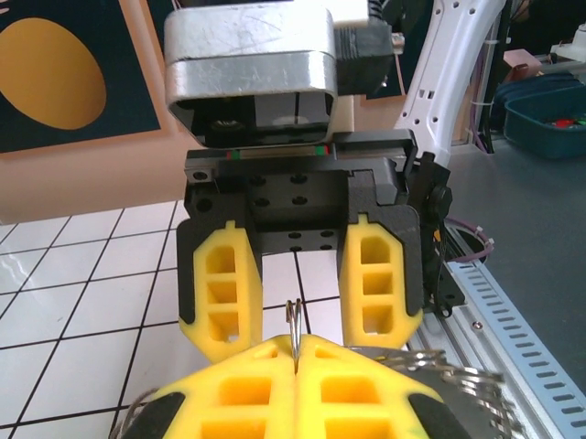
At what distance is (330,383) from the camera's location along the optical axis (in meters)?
0.07

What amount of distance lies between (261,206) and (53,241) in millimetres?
597

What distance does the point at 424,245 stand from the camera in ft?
1.41

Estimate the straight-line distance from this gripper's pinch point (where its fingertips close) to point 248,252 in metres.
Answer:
0.05

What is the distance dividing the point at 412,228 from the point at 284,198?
0.05 metres

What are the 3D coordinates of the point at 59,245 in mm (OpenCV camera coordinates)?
(-384, 40, 597)

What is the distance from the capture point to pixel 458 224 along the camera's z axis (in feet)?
1.70

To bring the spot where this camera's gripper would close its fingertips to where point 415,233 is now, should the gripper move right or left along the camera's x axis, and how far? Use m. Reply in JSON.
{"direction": "right", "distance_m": 0.044}

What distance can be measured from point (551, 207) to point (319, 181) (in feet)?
1.81

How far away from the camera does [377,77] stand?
3.70 inches

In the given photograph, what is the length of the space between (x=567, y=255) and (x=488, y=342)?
19.2 centimetres

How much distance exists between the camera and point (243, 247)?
13.2 cm

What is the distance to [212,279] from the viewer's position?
0.426ft

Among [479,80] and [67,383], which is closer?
[67,383]

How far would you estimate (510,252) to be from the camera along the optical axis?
474 millimetres

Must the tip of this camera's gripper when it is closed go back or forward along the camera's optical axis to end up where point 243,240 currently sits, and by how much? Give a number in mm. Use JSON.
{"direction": "forward", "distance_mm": 39}

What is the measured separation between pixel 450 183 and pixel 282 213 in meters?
0.55

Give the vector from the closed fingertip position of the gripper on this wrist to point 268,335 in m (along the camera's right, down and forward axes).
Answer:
(-0.027, 0.094, 0.315)

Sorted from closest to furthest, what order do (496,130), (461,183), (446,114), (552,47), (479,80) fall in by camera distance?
(446,114), (461,183), (479,80), (496,130), (552,47)

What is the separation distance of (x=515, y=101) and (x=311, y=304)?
59.6 centimetres

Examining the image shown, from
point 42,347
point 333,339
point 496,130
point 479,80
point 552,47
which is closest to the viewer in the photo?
point 333,339

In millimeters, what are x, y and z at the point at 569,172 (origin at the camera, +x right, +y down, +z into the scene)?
(477, -84, 613)

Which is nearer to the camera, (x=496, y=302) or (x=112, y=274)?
(x=496, y=302)

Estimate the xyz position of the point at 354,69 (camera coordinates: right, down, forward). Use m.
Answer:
(0.016, -0.038, 0.090)

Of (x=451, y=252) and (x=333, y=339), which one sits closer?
(x=333, y=339)

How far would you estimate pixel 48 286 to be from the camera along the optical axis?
51.4cm

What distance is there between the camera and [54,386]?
0.38 meters
